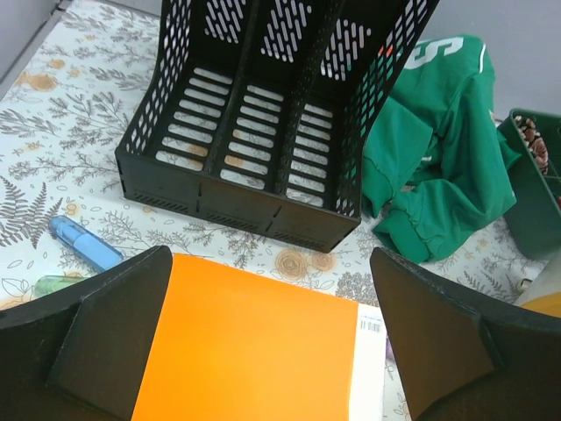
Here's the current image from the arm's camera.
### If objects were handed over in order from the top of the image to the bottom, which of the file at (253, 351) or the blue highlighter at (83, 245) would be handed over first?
The blue highlighter.

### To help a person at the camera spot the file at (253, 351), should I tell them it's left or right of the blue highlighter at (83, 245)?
Right.

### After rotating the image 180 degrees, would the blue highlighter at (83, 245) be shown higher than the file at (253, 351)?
No.

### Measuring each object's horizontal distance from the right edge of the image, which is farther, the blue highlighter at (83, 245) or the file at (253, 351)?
The blue highlighter.

